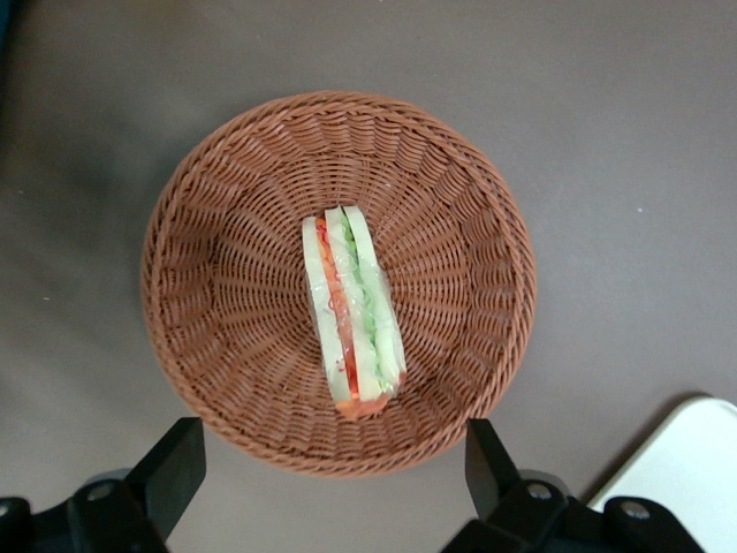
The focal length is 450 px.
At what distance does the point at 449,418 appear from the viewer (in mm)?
350

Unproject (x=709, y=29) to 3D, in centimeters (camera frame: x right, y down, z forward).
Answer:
(25.7, -19.2, 33.9)

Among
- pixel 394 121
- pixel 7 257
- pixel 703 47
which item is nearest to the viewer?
pixel 394 121

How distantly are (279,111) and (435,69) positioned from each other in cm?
13.1

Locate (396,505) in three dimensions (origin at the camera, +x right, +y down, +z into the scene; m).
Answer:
(0.024, 0.212, 0.423)

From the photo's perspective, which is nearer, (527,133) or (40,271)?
(527,133)

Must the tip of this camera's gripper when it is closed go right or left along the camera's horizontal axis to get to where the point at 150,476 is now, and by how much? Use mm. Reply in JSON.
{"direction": "left", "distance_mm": 44}

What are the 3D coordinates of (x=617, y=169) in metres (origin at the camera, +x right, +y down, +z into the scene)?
(0.200, -0.091, 0.360)

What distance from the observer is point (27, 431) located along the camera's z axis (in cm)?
41.7

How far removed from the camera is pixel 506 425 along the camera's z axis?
15.94 inches

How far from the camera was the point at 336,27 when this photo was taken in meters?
0.345

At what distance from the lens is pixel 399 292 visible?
36.3 centimetres

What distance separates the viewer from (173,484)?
0.125 metres

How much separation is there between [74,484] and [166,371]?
0.194 meters

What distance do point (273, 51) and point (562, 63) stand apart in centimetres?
22.6

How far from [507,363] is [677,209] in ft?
0.644

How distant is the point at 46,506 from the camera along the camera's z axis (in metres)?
0.431

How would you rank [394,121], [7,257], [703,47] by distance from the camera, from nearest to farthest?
[394,121], [703,47], [7,257]

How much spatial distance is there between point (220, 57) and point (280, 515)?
16.18 inches

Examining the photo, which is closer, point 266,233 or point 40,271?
point 266,233

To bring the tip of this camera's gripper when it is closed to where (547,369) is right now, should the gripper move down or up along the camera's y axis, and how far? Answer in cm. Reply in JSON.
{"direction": "down", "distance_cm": 2.4}

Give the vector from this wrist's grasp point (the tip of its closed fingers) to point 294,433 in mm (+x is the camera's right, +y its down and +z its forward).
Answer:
(-52, 73, 207)

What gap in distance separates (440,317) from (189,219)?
212 mm

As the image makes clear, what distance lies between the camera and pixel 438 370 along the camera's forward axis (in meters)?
0.382

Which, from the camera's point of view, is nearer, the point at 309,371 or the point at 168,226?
the point at 168,226

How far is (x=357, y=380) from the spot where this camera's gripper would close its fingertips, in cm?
10.2

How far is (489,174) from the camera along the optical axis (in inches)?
12.15
